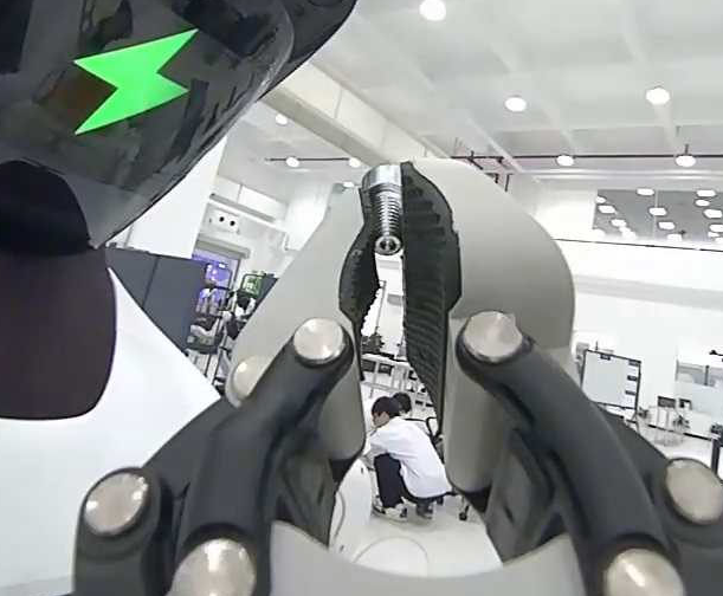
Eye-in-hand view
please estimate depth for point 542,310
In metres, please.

0.094 metres

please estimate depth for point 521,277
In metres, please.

0.097 metres

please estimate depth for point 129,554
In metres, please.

0.073 metres

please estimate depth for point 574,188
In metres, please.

7.480 metres

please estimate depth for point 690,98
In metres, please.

5.503 metres

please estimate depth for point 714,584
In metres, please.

0.064 metres

